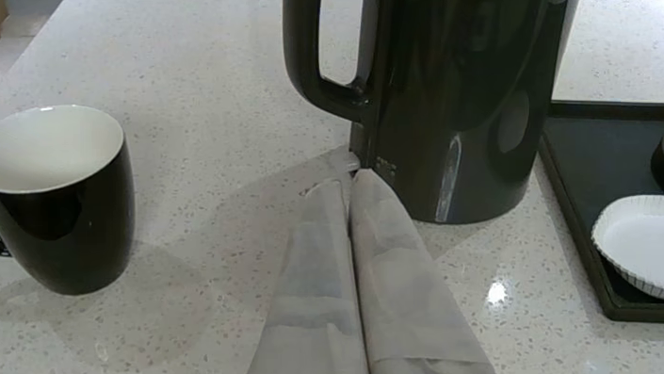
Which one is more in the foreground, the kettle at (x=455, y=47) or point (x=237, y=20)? The kettle at (x=455, y=47)
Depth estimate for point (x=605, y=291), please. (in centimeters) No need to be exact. 38 centimeters
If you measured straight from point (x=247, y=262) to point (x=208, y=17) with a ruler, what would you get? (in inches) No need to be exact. 15 inches
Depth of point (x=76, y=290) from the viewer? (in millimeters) 353 millimeters
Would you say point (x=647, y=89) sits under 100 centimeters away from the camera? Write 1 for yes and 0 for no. 1
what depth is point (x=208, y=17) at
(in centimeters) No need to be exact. 70 centimeters
